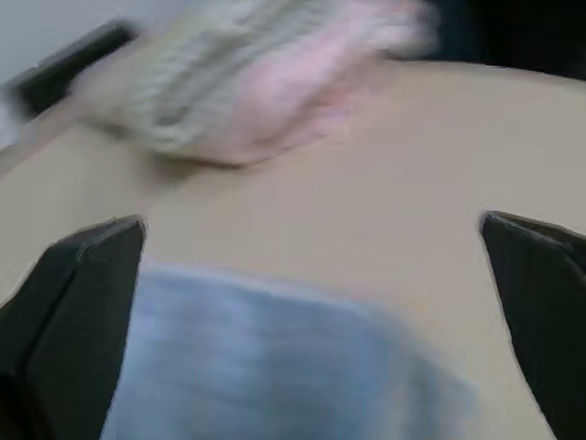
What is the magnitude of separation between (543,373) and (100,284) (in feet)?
0.25

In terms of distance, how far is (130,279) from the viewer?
0.306 feet

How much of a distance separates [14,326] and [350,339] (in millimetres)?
147

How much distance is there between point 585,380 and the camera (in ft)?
0.24

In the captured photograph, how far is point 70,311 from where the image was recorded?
67 millimetres

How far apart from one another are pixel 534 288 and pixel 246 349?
13.8 cm

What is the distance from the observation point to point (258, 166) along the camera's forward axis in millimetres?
329

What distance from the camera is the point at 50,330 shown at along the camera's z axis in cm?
6.3

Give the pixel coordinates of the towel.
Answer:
[261, 385]

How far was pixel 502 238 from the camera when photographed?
0.326 feet

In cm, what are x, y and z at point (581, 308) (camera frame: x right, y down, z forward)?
(4.3, 1.3, 7.4)

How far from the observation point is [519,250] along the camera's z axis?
0.09m

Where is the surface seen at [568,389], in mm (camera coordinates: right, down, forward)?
(43, 26, 78)

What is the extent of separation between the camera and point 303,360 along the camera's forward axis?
0.629 ft
